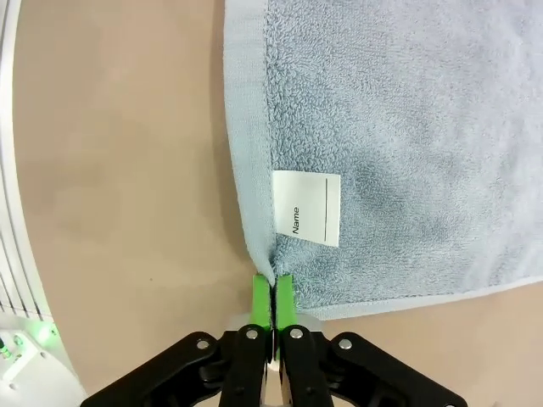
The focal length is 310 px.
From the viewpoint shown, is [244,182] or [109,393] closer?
[109,393]

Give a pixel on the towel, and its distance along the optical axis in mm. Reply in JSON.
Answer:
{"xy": [407, 127], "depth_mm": 136}

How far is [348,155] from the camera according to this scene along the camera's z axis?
139 millimetres

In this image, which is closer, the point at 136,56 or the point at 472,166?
the point at 136,56

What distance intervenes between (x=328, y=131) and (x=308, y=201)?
0.033 meters

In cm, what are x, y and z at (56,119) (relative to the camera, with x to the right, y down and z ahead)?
(-11.2, -4.7, 12.7)

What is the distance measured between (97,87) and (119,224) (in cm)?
7.0

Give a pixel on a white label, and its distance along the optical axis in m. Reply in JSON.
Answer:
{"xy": [307, 208], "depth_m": 0.142}

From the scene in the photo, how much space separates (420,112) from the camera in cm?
13.4

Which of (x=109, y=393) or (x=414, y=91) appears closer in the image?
(x=109, y=393)

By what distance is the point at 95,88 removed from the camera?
0.124m

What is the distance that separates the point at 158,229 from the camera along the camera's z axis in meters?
0.147

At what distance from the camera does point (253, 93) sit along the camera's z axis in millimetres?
129

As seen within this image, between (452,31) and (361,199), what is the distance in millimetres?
104

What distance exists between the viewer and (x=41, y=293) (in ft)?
1.016

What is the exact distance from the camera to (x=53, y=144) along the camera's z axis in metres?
0.131

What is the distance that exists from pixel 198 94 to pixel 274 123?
0.121 feet

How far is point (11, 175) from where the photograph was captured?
26.3cm

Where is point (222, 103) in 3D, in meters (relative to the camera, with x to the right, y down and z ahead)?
(-0.022, -0.048, 0.131)
